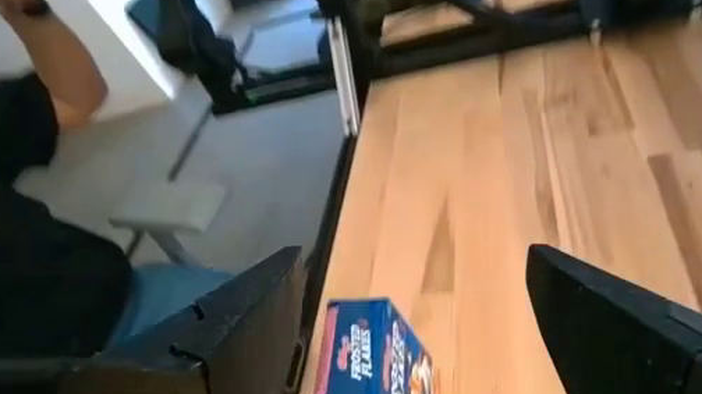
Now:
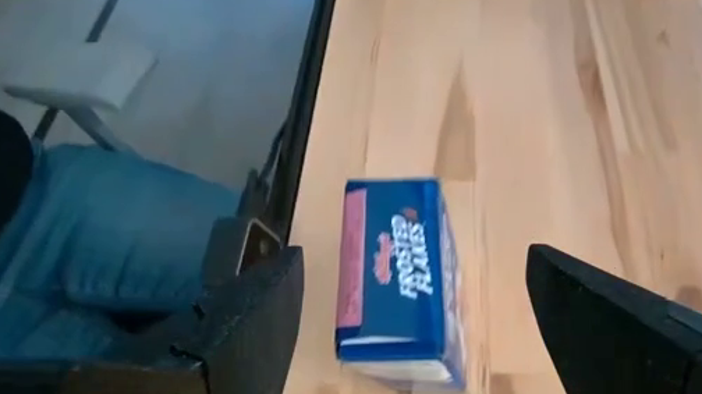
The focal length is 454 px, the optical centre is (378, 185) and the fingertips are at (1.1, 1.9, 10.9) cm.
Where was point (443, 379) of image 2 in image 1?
out of view
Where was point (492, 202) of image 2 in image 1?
[465, 311]
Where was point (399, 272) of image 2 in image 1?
[351, 362]
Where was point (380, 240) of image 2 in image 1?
[343, 340]
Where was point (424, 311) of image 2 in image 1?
[367, 388]
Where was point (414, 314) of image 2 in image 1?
[361, 390]
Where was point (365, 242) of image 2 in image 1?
[333, 342]
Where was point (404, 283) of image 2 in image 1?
[354, 369]
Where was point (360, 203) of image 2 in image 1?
[333, 317]
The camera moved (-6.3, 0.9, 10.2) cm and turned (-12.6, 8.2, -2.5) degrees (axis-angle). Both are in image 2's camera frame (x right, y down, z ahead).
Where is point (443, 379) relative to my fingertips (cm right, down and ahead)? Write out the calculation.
Same point in image 1: out of view, so can't triangulate
Depth ≈ 18.3 cm
Right of the camera = (x - centre x) * depth / focal length = (443 - 378) * 18.3 / 454 = 2.6 cm
Down from the camera = (y - centre y) * depth / focal length = (379 - 185) * 18.3 / 454 = 7.8 cm
From the fingertips = (right, down, depth) - fingertips = (2.6, 7.8, 18.3) - (1.1, 1.9, 10.9) = (1.5, 5.9, 7.4) cm
Between the fingers? no
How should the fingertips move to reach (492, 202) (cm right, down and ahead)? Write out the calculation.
Same point in image 1: (465, 311)
Lens distortion: small
Without the rotation = (465, 311) rotated by (12.6, -8.2, 2.5) degrees = (394, 209)
Disparity in x = 394 - 492 = -98 px
Pixels from centre = 394 - 378 = 16 px
Depth = (focal length * move right - pixels from centre * move ahead) / disparity = (454 * (-6.3) - 16 * 10.2) / (-98) = (-2860.2 - 163.2) / (-98) = -3023.4 / (-98) = 30.9 cm
Right of the camera = (x - centre x) * depth / focal length = (492 - 378) * 30.9 / 454 = 7.8 cm
Down from the camera = (y - centre y) * depth / focal length = (202 - 185) * 30.9 / 454 = 1.2 cm
From the fingertips = (right, down, depth) - fingertips = (7.8, 1.2, 30.9) - (1.1, 1.9, 10.9) = (6.7, -0.7, 20.0) cm
Between the fingers? no
